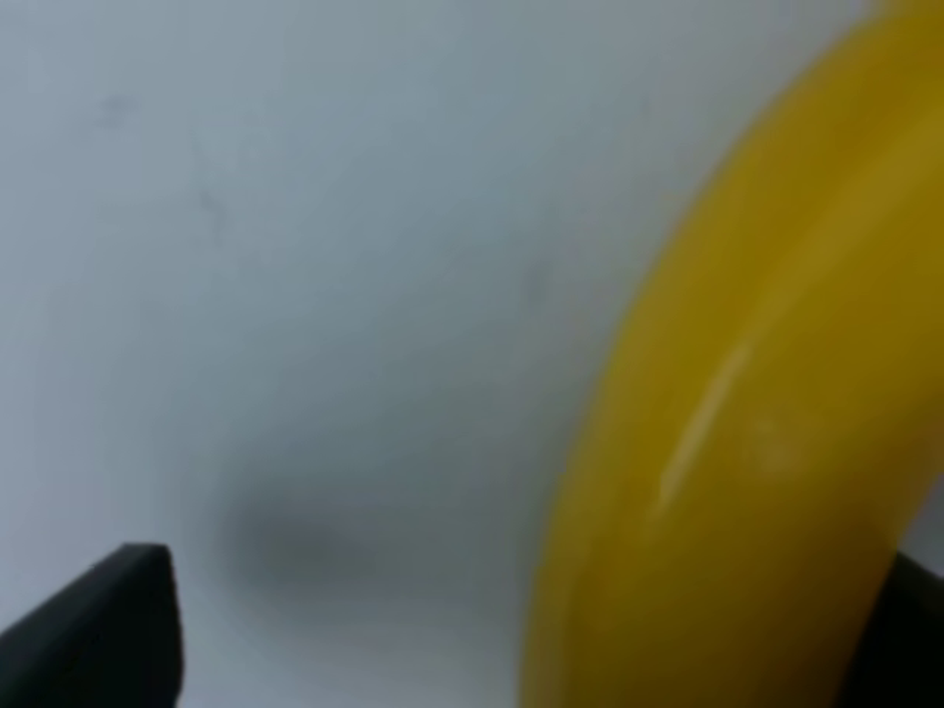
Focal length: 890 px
Question: vertical offset, wrist-cam image, gripper line to the banana
Answer: 2.7 cm up

Question: Which way must you shift to be aligned with the banana: left or right?
Answer: Right

